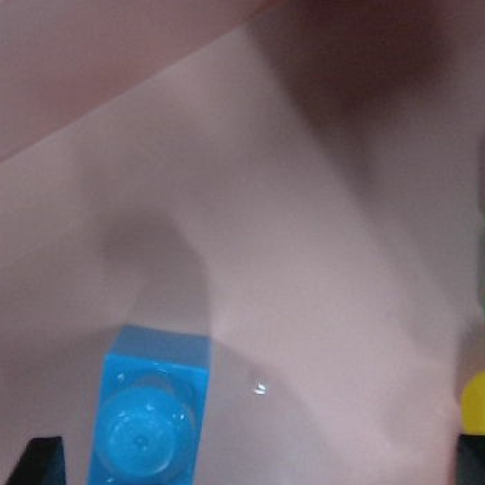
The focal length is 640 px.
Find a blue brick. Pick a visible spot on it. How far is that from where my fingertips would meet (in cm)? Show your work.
Where the fingertips would meet: pixel (263, 442), depth ≈ 16.0 cm
Blue brick: pixel (156, 372), depth ≈ 19.2 cm
Ahead = object depth − fingertip depth = 19.2 − 16.0 = 3.2 cm
Right of the fingertips ≈ -2.9 cm
Down from the fingertips ≈ -1.0 cm
Distance = √(ahead² + right² + down²) = √(3.2² + (-2.9)² + (-1.0)²) = 4.4 cm
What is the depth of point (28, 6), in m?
0.127
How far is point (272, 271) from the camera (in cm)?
22.8
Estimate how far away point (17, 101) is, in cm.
17.5
